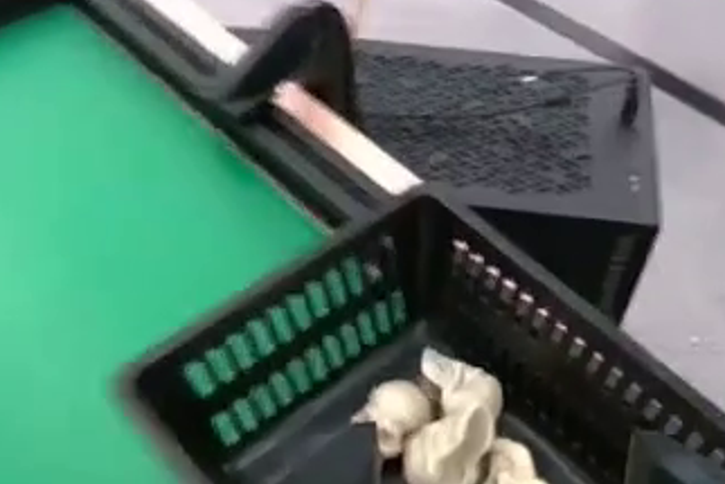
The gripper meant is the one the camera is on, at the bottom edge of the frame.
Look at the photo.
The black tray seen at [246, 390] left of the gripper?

yes

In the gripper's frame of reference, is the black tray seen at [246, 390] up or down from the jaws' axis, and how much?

down by 33 millimetres

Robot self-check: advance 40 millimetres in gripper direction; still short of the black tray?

yes

